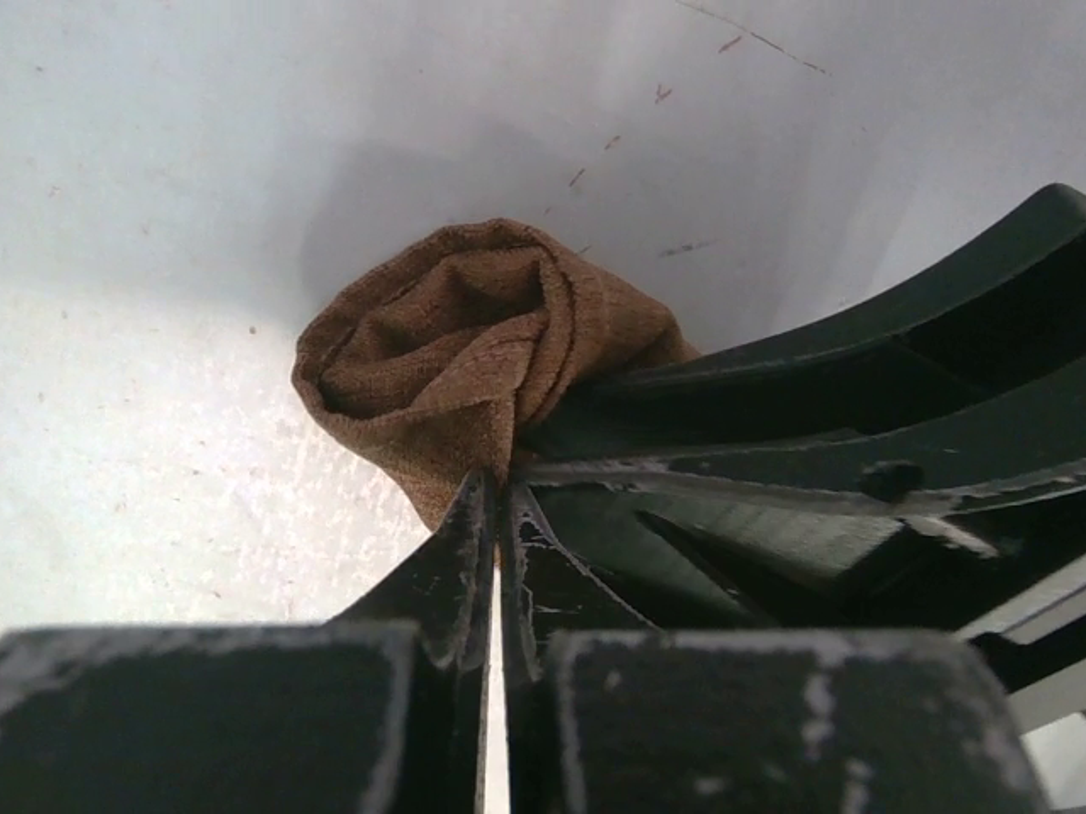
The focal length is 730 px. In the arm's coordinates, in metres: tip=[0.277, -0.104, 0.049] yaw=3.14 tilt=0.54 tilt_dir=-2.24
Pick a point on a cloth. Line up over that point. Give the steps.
Cloth: at (448, 348)
Going straight down, the gripper lands at: (447, 413)
Gap right in the image ≈ -0.005 m
Gap up in the image ≈ 0.028 m
Image right, in the arm's axes = (cos(yaw), sin(yaw)) = (cos(3.14), sin(3.14)) = (-1.000, 0.002)
Image up, in the arm's axes = (-sin(yaw), cos(yaw)) = (-0.002, -1.000)
Move = gap right × image right + gap up × image up = -0.005 × (-1.000, 0.002) + 0.028 × (-0.002, -1.000) = (0.005, -0.028) m
Goal = tip + move = (0.277, -0.104) + (0.005, -0.028) = (0.282, -0.132) m
Length of the move = √(0.005² + (-0.028)²) = 0.028 m
Lined up to begin with (within 0.02 m)? 0.028 ≥ 0.02, so no
